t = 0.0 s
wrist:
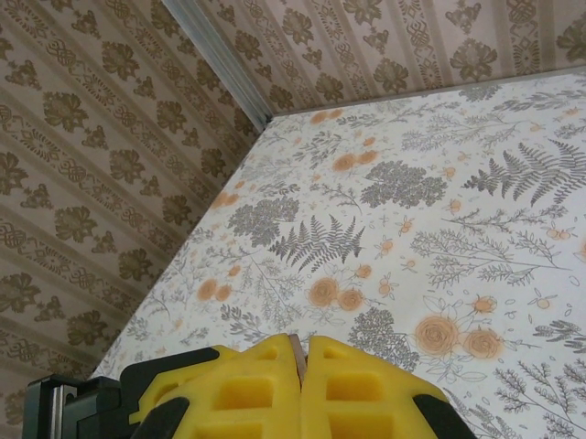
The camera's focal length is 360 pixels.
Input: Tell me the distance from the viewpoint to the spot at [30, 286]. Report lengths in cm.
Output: Approx. 58.8cm.
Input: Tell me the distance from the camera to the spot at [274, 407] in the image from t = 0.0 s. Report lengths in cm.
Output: Approx. 6.1cm.
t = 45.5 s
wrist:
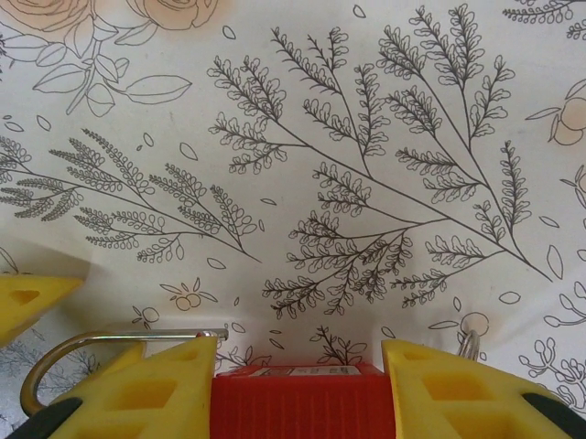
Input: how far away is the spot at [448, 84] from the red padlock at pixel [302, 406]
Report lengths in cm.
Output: Approx. 9.5cm.
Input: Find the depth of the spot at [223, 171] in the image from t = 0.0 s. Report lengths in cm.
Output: Approx. 84.9cm.
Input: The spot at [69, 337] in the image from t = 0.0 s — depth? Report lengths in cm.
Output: Approx. 63.6cm.
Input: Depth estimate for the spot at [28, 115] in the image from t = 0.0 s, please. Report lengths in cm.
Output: Approx. 56.7cm.
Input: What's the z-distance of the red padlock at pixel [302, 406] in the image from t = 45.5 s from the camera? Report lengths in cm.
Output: Approx. 8.3cm.
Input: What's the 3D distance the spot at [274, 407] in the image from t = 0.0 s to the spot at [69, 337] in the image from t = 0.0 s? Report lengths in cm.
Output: Approx. 72.6cm.
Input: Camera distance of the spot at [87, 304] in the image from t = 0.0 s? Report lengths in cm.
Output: Approx. 65.5cm.
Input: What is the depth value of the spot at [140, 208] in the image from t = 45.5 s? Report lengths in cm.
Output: Approx. 11.6cm.
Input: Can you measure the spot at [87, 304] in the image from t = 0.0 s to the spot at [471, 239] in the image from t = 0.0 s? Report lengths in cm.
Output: Approx. 65.0cm.
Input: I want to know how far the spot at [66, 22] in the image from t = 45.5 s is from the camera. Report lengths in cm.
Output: Approx. 10.6cm.
